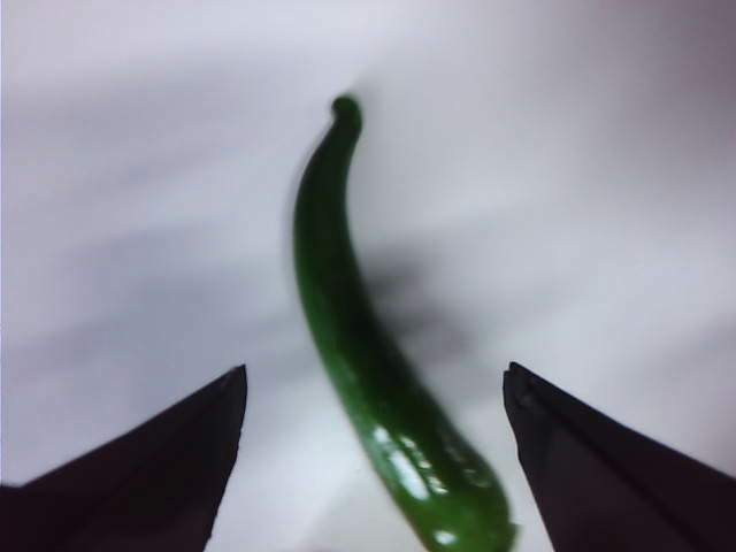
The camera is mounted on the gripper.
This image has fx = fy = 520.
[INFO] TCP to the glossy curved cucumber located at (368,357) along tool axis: 30mm
